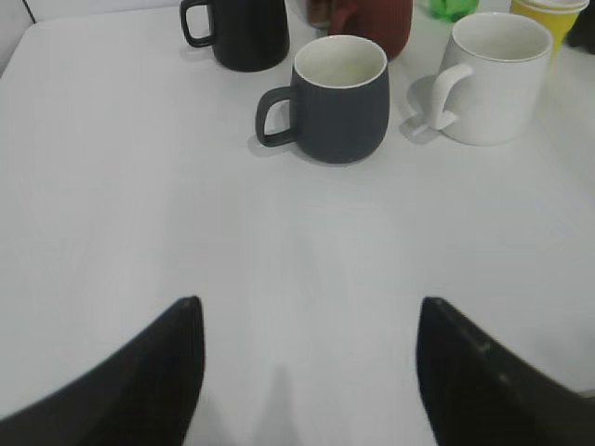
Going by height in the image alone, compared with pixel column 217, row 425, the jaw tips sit higher.
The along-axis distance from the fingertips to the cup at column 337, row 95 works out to 10.3 inches.
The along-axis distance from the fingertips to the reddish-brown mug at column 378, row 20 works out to 16.2 inches.
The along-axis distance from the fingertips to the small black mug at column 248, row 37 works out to 16.6 inches.
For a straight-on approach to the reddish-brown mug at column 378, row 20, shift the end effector 3.1 inches right and 3.4 inches up.
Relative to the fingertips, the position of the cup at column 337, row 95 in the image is higher.
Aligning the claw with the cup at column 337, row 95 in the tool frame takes 1.1 inches right and 1.2 inches up.
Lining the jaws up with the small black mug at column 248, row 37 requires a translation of 2.3 inches left and 2.7 inches up.
